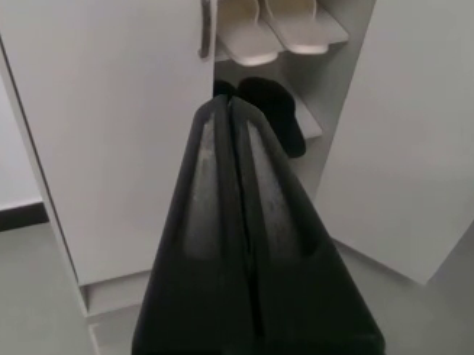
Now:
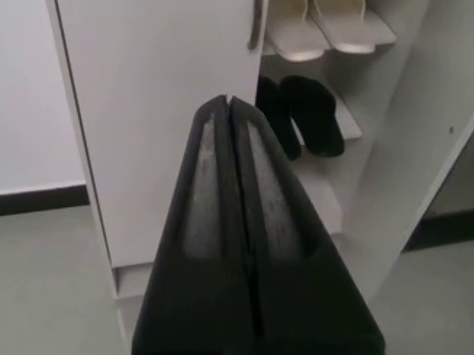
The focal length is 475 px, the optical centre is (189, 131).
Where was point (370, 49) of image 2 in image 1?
[323, 49]
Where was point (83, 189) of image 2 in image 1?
[41, 206]
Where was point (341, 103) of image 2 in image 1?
[300, 102]
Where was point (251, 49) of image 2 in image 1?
[203, 57]
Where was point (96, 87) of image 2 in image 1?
[45, 106]
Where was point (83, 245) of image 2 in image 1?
[49, 263]
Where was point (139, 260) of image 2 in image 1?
[107, 276]
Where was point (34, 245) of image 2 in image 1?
out of view
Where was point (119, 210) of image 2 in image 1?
[81, 228]
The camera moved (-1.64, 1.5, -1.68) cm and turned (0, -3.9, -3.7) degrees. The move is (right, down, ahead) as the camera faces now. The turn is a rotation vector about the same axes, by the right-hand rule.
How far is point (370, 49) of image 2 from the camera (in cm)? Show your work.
Match in image 1: (323, 49)
Lens distortion: small
Corrected for the turn = (323, 49) rotated by (0, 3.9, 3.7) degrees = (364, 57)
Parallax in y = 57 − 49 = 8 px, too small to triangulate
Depth ≈ 70.6 cm
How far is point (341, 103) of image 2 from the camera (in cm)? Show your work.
Match in image 1: (300, 102)
Lens distortion: small
Corrected for the turn = (300, 102) rotated by (0, 3.9, 3.7) degrees = (336, 110)
Parallax in y = 110 − 103 = 7 px, too small to triangulate
Depth ≈ 97.5 cm
